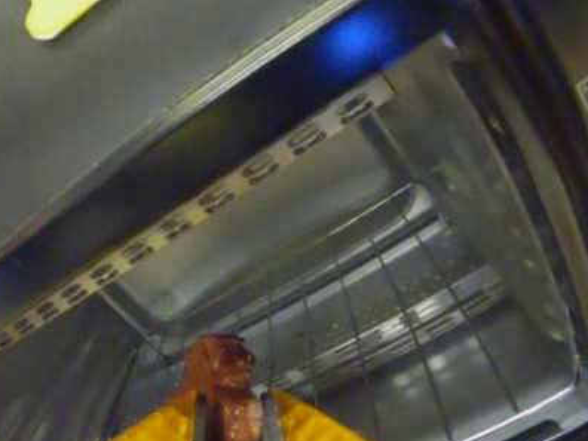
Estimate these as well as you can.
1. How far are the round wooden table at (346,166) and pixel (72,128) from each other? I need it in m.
This photo doesn't show any round wooden table.
2. When you look at this picture and think about how far things are from the camera, which would you say is nearer, pixel (511,54) or the toaster oven at (339,216)?
The closer one is pixel (511,54).
